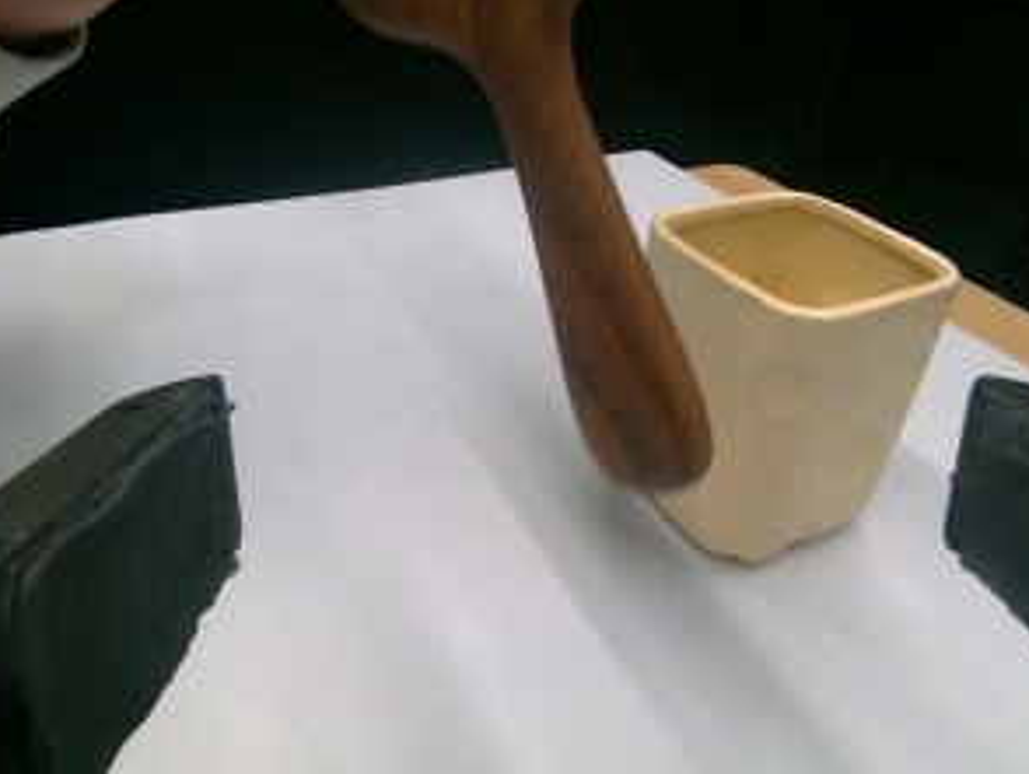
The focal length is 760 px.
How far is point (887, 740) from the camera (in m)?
0.226
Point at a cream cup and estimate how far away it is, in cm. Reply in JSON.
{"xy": [792, 369], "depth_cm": 22.5}
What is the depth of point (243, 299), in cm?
41.4
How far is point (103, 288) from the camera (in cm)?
41.4
